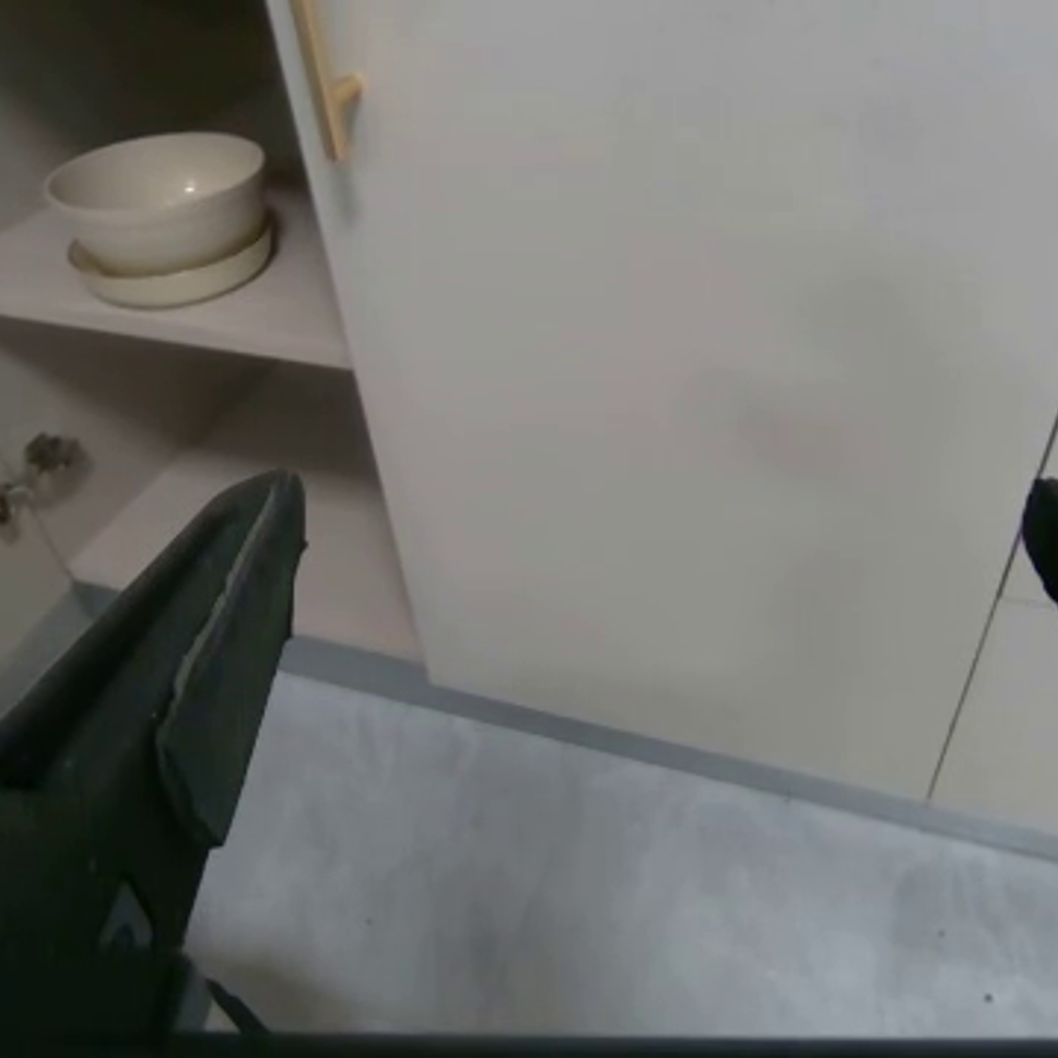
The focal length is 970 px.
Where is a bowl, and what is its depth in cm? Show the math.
Location: (177, 230)
Opposite edges: (68, 220), (259, 188)
Size in pixels = √((259 - 68)² + (220 - 188)²) = 194 px
Actual size ≈ 12.3 cm
Distance from the camera = focal length · actual size / size in pixels = 970 · 12.3 / 194 = 61.5 cm
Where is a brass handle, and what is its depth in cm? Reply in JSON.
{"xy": [333, 89], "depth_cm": 46.8}
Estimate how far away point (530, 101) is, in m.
0.45
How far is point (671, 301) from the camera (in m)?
0.50
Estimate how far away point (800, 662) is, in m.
0.66
